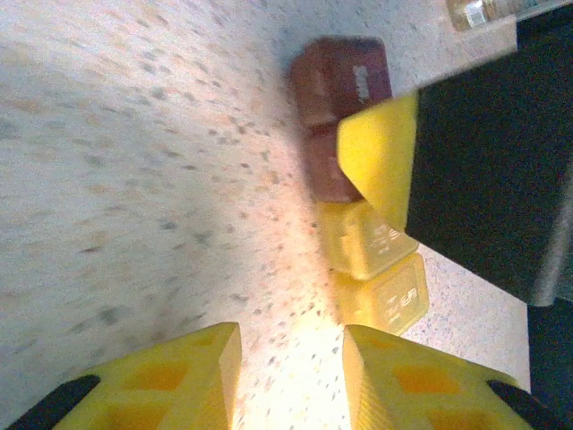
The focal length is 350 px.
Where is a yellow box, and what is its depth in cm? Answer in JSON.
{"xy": [389, 302], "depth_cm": 13.5}
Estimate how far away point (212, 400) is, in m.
0.063
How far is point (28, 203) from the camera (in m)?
0.071
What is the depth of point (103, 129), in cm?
8.3
